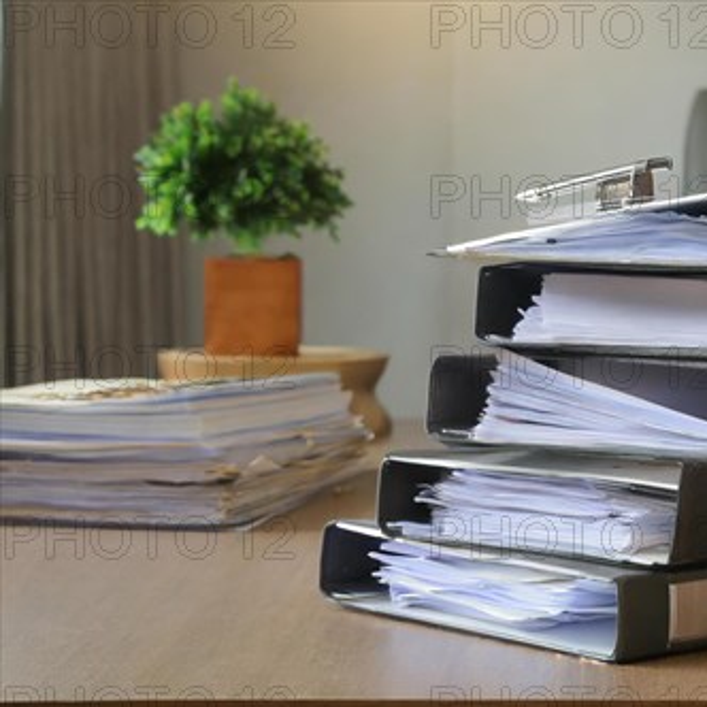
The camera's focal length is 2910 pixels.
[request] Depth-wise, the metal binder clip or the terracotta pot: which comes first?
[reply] That would be the metal binder clip.
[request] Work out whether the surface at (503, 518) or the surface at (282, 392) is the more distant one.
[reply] That's the surface at (282, 392).
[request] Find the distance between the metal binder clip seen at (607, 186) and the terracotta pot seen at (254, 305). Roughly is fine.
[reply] 1.0 m or so.
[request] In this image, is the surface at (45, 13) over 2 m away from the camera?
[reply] yes
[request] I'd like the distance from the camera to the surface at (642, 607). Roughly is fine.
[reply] That's 1.5 m.
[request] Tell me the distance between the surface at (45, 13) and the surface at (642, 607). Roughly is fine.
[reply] I'd say 2.0 m.
